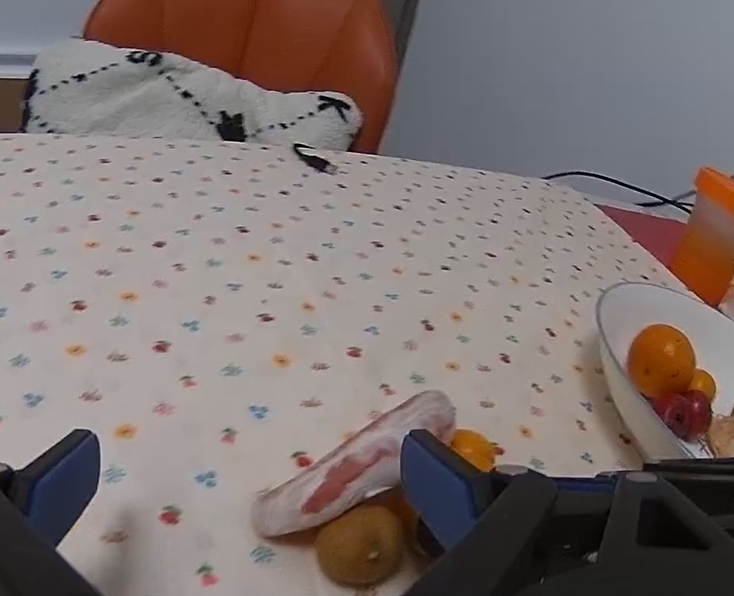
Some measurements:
more distant: the surface at [404, 108] or the orange chair at [260, 13] ... the surface at [404, 108]
depth of the orange cup ... 48 centimetres
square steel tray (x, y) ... not in this picture
depth of the white cushion at [180, 101] ... 74 centimetres
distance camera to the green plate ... not in the image
